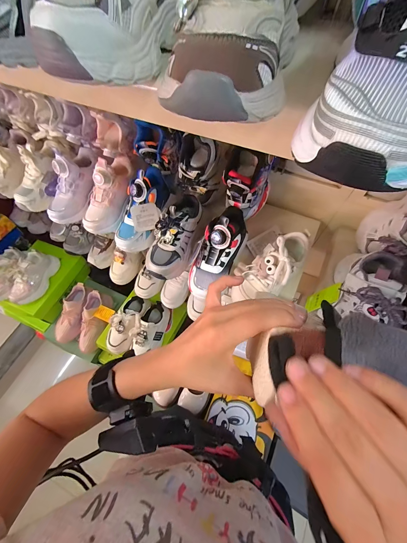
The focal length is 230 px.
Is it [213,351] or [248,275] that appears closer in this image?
[213,351]

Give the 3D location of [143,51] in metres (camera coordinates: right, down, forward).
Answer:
(-0.050, -0.183, 0.192)

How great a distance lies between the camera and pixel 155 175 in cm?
49.1

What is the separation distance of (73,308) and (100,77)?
741mm

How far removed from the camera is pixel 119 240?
1.572 ft

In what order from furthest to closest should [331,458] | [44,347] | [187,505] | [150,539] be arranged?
1. [44,347]
2. [187,505]
3. [150,539]
4. [331,458]

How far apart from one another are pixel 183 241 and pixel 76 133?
32.9 centimetres

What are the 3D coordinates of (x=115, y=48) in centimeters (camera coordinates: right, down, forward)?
(-6.6, -16.6, 17.2)

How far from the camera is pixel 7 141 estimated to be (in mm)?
573

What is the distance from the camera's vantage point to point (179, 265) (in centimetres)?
46.3

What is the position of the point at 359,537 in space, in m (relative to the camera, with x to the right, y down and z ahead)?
(0.070, 0.119, 0.104)

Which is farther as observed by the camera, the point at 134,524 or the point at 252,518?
the point at 252,518

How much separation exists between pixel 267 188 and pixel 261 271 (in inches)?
6.88

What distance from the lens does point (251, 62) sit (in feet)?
0.41

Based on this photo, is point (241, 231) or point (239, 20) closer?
point (239, 20)

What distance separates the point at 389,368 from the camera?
0.457ft

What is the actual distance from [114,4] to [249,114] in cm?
13.4

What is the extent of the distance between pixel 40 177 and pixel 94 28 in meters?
0.47

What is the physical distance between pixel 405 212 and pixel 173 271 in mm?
389

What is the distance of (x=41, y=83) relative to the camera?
262 millimetres

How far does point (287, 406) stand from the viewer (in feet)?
0.45

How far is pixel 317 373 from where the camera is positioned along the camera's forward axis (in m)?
0.14

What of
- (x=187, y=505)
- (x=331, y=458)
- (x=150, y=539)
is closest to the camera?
(x=331, y=458)
